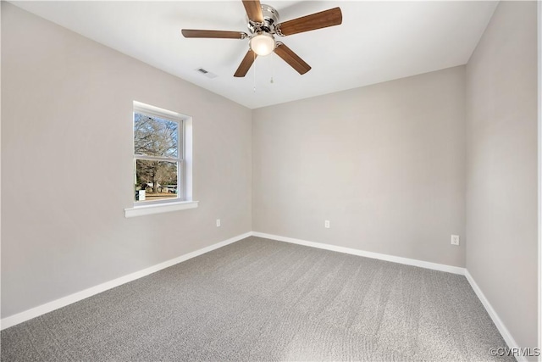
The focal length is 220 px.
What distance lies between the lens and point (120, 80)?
91.1 inches

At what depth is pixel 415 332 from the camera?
1.62 meters

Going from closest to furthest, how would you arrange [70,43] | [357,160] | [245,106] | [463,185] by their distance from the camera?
[70,43]
[463,185]
[357,160]
[245,106]

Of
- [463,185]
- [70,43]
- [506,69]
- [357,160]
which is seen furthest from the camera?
[357,160]

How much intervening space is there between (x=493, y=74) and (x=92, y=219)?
380cm

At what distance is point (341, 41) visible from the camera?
2.11 metres

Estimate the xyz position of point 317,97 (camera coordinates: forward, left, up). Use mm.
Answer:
(3553, -761, 1382)

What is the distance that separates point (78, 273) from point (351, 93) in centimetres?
393

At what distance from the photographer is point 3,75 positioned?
5.33 feet

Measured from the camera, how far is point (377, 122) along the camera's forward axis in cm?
305

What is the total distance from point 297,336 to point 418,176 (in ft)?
7.93

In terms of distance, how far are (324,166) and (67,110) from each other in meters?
3.15

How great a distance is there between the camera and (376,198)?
10.1 ft

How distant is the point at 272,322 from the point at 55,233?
2024 millimetres

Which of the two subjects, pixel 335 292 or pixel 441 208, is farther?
pixel 441 208

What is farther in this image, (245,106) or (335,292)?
(245,106)

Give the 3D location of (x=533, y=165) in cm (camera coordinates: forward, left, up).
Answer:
(124, -151, 9)

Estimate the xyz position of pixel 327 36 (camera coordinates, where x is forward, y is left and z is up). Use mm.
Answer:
(2049, -535, 1368)

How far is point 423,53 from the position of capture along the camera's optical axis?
232 cm

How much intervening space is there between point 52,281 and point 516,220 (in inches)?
142

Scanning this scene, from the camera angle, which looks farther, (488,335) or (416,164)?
(416,164)

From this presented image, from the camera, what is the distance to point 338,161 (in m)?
3.38

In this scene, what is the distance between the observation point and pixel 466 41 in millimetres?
2115
